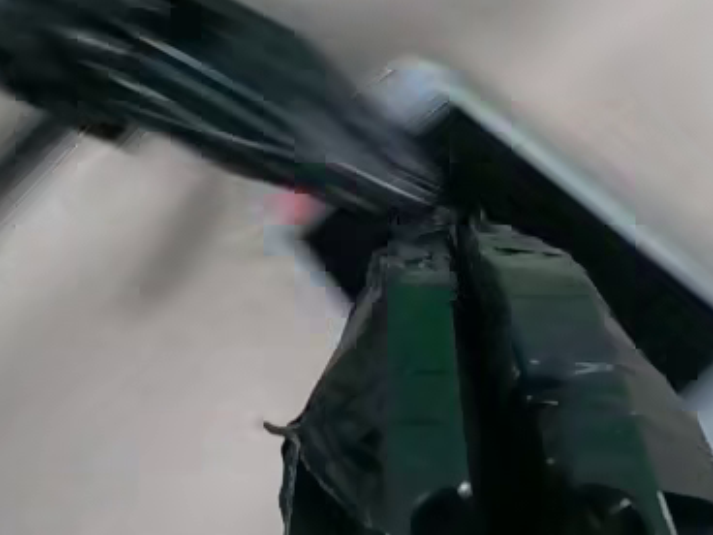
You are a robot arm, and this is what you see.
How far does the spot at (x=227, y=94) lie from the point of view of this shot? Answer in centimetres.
Approx. 14.0 centimetres
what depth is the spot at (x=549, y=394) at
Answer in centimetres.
Approx. 6.2 centimetres
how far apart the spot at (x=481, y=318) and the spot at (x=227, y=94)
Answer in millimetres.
Approx. 83 millimetres
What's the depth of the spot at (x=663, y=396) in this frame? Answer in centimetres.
Approx. 6.6 centimetres
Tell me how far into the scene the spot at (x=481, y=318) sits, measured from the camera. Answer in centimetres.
Approx. 7.5 centimetres
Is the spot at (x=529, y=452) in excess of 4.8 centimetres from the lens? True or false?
True
